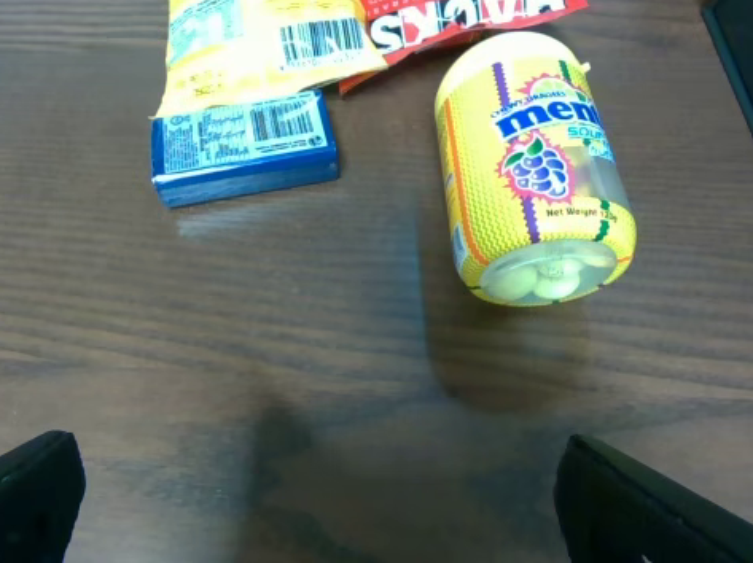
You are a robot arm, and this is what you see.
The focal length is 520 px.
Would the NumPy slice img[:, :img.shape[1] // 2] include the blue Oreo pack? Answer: yes
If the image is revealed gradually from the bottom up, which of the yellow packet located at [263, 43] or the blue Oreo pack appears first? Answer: the blue Oreo pack
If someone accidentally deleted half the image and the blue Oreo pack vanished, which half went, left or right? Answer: left
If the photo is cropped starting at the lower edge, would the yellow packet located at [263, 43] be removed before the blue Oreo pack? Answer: no
